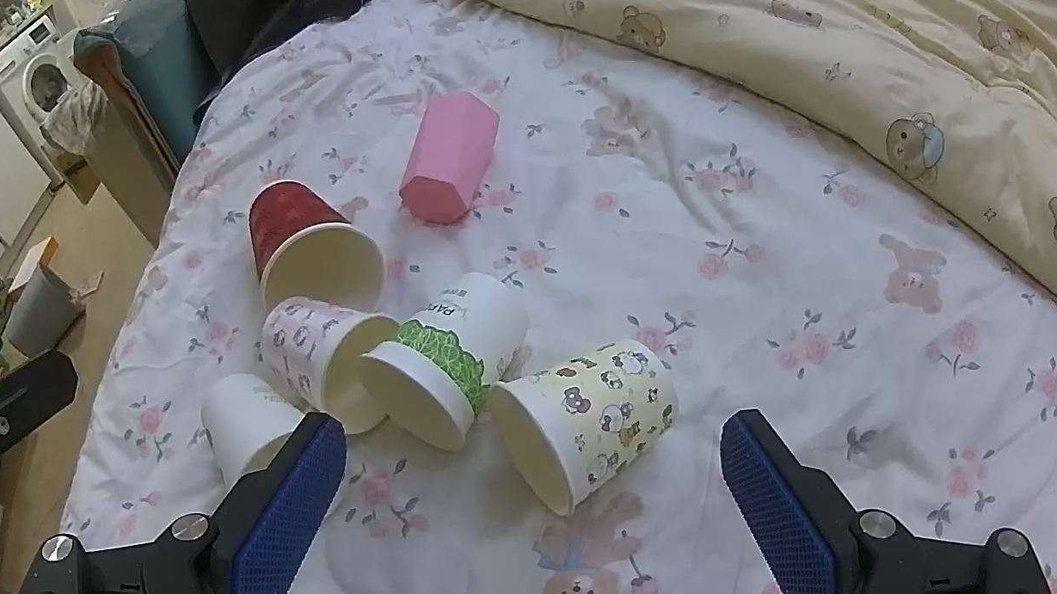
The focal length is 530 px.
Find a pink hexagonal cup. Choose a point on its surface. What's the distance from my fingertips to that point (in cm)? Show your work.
Where the fingertips would meet: pixel (536, 420), depth ≈ 12.9 cm
Pink hexagonal cup: pixel (451, 154), depth ≈ 38.2 cm
Forward = object depth - fingertip depth = 38.2 - 12.9 = 25.3 cm
Right of the fingertips ≈ -6.1 cm
Down from the fingertips ≈ -12.5 cm
Straight-line distance = sqrt(forward^2 + right^2 + down^2) = sqrt(25.3^2 + (-6.1)^2 + (-12.5)^2) = 28.9 cm
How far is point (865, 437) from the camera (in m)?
0.231
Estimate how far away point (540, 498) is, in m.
0.251
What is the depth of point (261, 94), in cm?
57.5
